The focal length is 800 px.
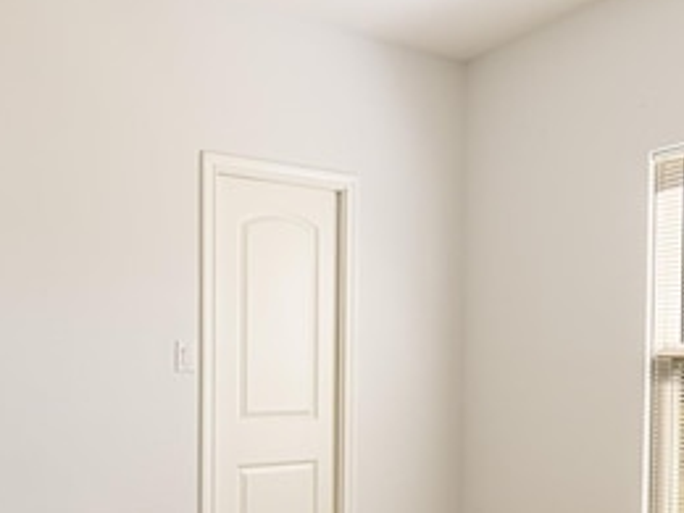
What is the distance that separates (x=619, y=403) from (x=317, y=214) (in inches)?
59.3

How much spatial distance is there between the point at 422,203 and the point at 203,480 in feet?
5.49

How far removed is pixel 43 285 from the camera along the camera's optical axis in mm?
2882

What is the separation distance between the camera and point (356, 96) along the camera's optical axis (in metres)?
3.76

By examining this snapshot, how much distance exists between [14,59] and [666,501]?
2882 mm

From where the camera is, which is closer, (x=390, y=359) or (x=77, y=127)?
(x=77, y=127)

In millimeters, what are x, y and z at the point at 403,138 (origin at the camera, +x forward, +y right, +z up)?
(3889, 285, 532)

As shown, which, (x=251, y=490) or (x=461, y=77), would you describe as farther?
(x=461, y=77)

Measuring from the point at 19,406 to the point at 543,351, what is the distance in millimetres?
2146

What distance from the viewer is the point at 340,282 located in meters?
3.64

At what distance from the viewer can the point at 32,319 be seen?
112 inches

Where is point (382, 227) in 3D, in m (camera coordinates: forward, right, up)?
(3.77, 0.18, 0.12)

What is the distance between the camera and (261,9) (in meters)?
3.52

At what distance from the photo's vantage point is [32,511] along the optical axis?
9.07 ft

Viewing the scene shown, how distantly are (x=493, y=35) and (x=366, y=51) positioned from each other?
0.57 meters

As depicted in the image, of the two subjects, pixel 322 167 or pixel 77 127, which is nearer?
pixel 77 127

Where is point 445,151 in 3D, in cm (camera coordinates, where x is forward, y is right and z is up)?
(402, 50, 49)

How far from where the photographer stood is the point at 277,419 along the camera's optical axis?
3413 millimetres

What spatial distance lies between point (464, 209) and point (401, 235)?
412 mm

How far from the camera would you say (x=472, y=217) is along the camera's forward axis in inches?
157

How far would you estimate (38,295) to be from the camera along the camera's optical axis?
287 centimetres
